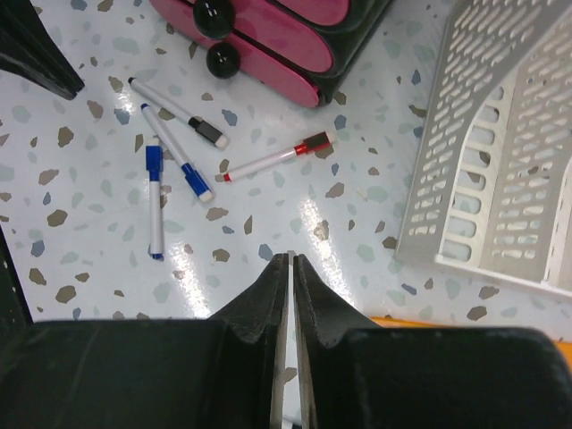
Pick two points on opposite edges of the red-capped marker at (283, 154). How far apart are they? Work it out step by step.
Actual size: about 11.4 cm
Edges: (223, 178), (334, 136)
Size in the image = sqrt((334 - 223)^2 + (178 - 136)^2) = 119 px
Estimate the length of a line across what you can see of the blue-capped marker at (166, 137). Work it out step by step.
Actual size: about 11.0 cm
Edges: (144, 104), (209, 200)
Size in the image = sqrt((209 - 144)^2 + (200 - 104)^2) = 116 px
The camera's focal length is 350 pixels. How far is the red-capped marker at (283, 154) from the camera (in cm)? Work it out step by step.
Distance = focal length * actual size / size in the image = 350 * 11.4 / 119 = 33.5 cm
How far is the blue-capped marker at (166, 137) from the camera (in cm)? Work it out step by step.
Distance = focal length * actual size / size in the image = 350 * 11.0 / 116 = 33.2 cm
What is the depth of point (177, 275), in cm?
32.5
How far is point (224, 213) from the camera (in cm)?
33.2
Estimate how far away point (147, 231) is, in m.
0.33
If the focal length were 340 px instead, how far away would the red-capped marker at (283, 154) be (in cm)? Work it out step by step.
Distance = focal length * actual size / size in the image = 340 * 11.4 / 119 = 32.6 cm
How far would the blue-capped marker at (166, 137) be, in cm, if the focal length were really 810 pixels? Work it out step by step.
Distance = focal length * actual size / size in the image = 810 * 11.0 / 116 = 76.8 cm
